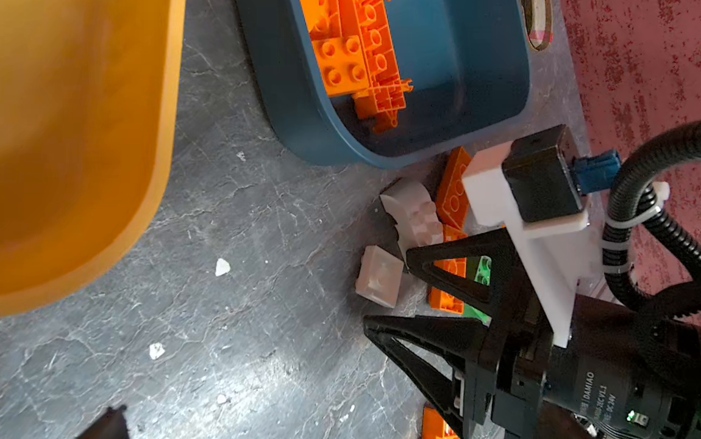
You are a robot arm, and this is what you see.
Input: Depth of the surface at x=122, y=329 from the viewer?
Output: 7.3 inches.
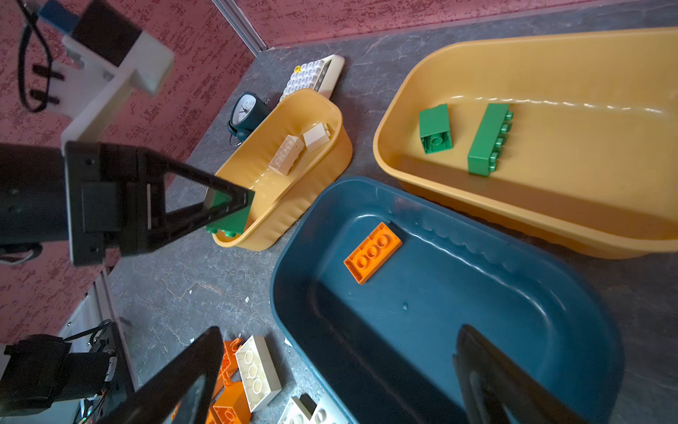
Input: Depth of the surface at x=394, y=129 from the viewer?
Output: 11.2 inches.
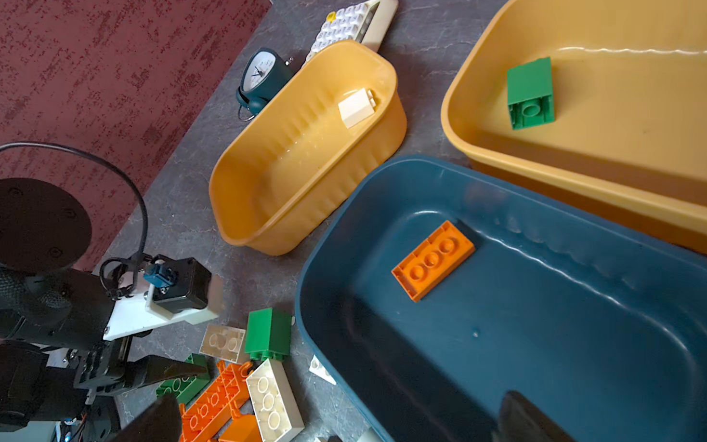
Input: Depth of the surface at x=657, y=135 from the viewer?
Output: 9.7 inches.
